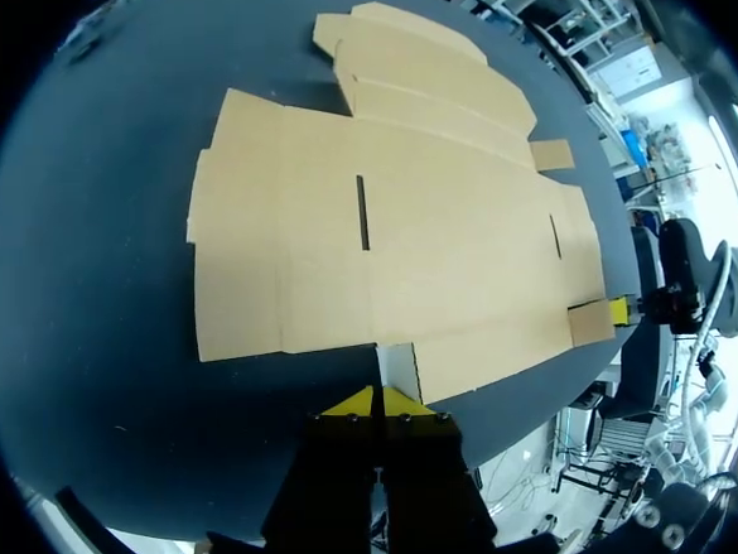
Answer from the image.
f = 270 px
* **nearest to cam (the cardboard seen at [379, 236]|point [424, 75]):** The cardboard seen at [379, 236]
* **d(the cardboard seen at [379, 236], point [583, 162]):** 41.8 cm
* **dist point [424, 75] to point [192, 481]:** 33.6 cm
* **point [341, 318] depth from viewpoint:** 12.7 cm
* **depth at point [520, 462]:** 108.1 cm
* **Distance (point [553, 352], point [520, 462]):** 153.1 cm
